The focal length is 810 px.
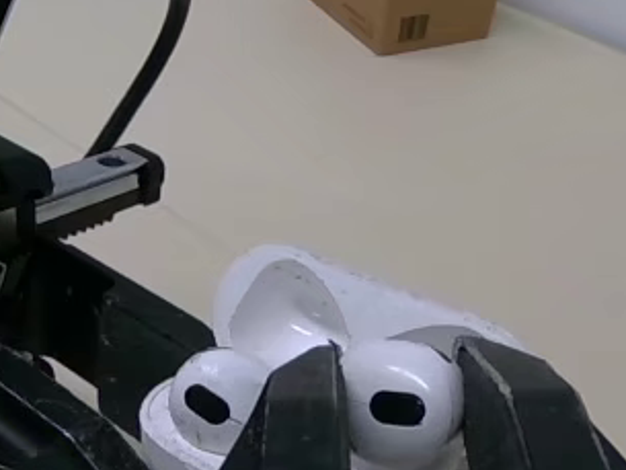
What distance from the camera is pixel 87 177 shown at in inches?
7.22

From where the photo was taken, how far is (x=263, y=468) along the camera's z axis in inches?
2.77

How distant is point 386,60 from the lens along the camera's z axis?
0.615 metres

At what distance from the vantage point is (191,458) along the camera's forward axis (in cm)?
10.9

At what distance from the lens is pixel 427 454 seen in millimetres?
93

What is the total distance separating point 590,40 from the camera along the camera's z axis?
686 millimetres

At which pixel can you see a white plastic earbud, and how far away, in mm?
[409,390], 92 mm

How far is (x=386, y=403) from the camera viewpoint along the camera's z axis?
93mm

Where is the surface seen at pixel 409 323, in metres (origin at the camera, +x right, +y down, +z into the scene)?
(0.014, 0.013, 0.113)

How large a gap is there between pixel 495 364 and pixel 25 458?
6.6 centimetres

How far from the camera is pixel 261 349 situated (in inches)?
4.79

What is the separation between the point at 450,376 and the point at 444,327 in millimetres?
19

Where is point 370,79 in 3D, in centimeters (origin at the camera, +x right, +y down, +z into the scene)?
(4.2, -11.2, 58.8)
